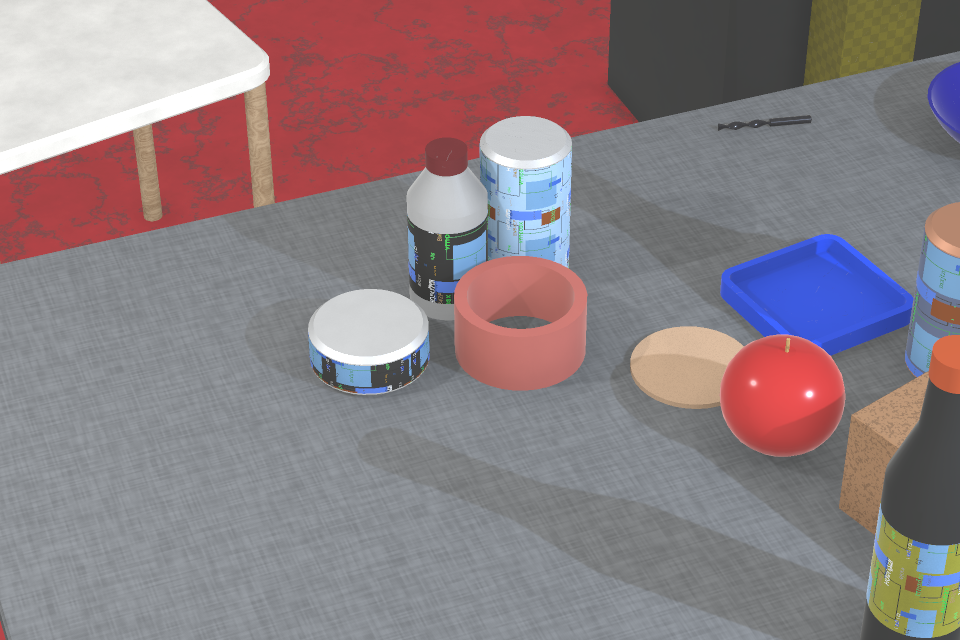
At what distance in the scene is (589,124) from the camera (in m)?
3.385

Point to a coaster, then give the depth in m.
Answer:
[683, 365], 1.494 m

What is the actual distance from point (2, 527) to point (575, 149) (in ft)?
1.926

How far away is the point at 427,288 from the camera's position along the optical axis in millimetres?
1530

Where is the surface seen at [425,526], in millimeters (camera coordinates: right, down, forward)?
(-35, 134, 1372)

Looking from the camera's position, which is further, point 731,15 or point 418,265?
point 731,15

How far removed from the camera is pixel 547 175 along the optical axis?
1.495m

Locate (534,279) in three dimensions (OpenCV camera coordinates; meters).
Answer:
(0.039, -0.029, 1.524)

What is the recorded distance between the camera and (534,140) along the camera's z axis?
1.508 m

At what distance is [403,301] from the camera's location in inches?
59.19

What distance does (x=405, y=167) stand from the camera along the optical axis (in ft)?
10.798

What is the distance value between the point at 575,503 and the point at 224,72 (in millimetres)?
1376

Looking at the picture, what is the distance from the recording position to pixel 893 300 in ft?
5.089

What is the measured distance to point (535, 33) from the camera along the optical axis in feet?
11.845

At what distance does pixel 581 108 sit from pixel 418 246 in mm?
1943

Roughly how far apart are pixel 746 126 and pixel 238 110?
180.0 cm

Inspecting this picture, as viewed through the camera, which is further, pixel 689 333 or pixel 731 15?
pixel 731 15

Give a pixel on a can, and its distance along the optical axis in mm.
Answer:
(369,342), 1467 mm
